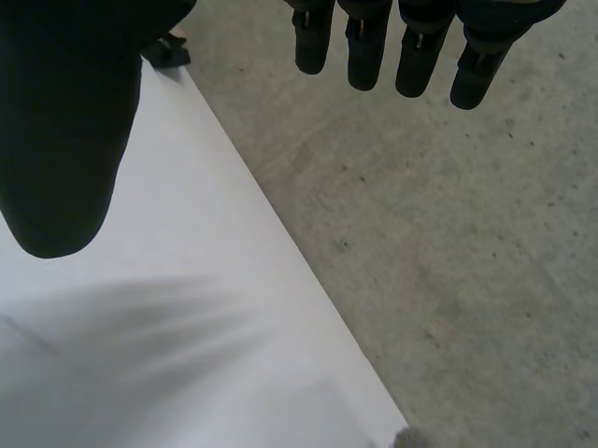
Prompt: is the spot at x=323, y=207 nearer to camera compared to the spot at x=245, y=392
(yes/no)
Response: No

Prompt: Find the depth of the spot at x=301, y=86.
Response: Around 0.707 m.

Prompt: How far is the spot at x=90, y=382 from me, looking through this camera?
Response: Close to 0.200 m.

Prompt: Give the 3D distance separating the spot at x=135, y=367 and the spot at x=323, y=207.
Response: It comes to 0.480 m.

Prompt: Checking: how far is the spot at x=135, y=367 from my camera right now?
Response: Looks like 0.229 m.

